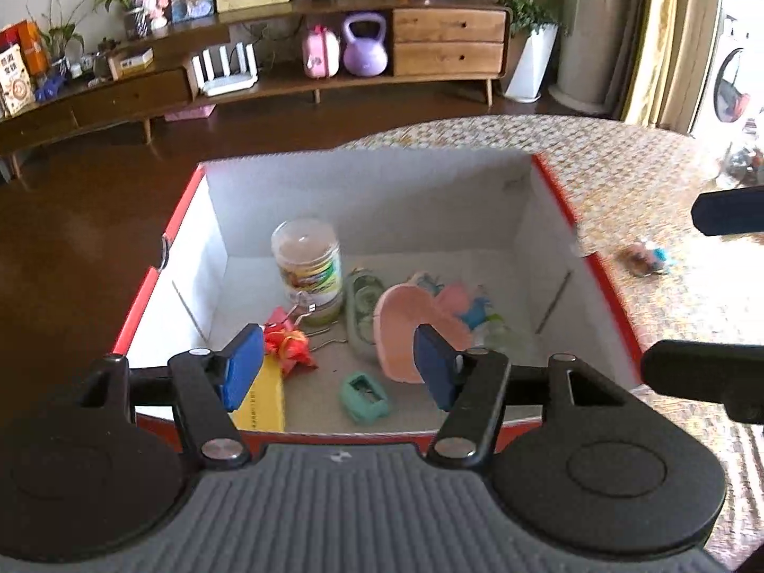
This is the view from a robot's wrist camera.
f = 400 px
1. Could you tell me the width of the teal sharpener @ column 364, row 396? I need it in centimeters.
Around 2.9 cm
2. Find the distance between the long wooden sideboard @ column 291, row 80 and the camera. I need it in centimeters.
Around 160.4 cm
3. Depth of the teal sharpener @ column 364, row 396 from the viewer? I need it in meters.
Around 0.252 m
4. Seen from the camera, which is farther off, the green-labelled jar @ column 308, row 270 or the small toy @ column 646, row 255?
The small toy
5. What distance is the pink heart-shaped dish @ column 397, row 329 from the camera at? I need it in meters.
Around 0.263 m
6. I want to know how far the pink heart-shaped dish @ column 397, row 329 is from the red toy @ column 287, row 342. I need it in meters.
Around 0.075 m
